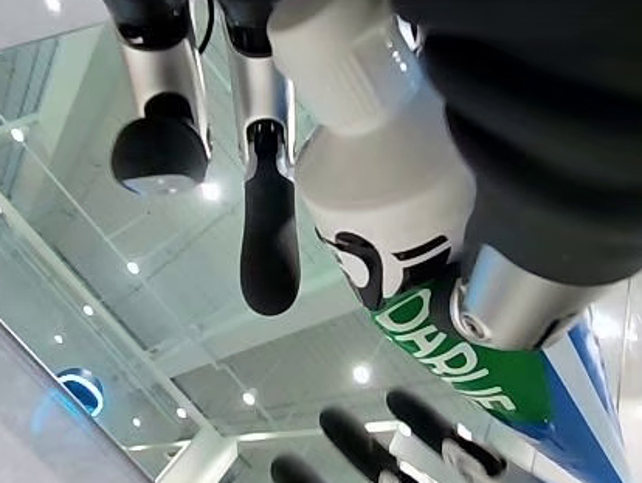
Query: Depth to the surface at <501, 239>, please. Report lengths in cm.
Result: The surface at <501, 239> lies at roughly 8.9cm from the camera.
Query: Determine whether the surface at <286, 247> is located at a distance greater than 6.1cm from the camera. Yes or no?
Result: Yes.
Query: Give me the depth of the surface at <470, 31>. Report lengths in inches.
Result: In camera coordinates, the surface at <470, 31> has a depth of 2.2in.
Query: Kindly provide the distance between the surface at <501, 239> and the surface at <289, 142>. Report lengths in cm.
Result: The real-world distance between the surface at <501, 239> and the surface at <289, 142> is approximately 8.5cm.
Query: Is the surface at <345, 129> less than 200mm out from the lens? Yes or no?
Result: Yes.
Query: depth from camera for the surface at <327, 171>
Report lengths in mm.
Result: From the viewpoint of this photo, the surface at <327, 171> is 97mm away.
